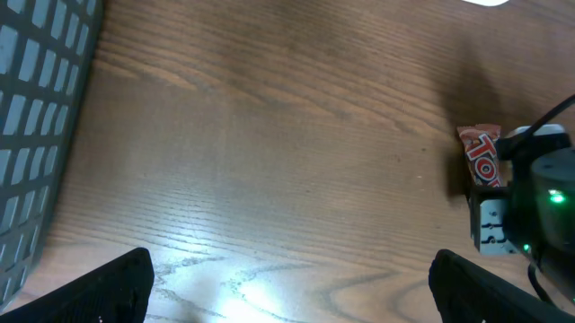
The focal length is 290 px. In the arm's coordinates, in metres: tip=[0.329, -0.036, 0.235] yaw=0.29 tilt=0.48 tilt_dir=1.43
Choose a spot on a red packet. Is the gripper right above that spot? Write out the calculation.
Red packet: pixel (480, 135)
Spot straight below the gripper: (241, 186)
Error right in the picture ≈ 0.301 m
Error up in the picture ≈ 0.066 m
Picture right, in the arm's axes = (cos(yaw), sin(yaw)) = (cos(0.29), sin(0.29)) = (0.958, 0.286)
Picture up, in the arm's axes = (-sin(yaw), cos(yaw)) = (-0.286, 0.958)
Move = error right × picture right + error up × picture up = 0.301 × (0.958, 0.286) + 0.066 × (-0.286, 0.958) = (0.269, 0.149) m
Target = tip + move = (0.329, -0.036) + (0.269, 0.149) = (0.598, 0.113) m
Distance to move = √(0.269² + 0.149²) = 0.308 m
Lined up (within 0.02 m)? 0.308 ≥ 0.02, so no
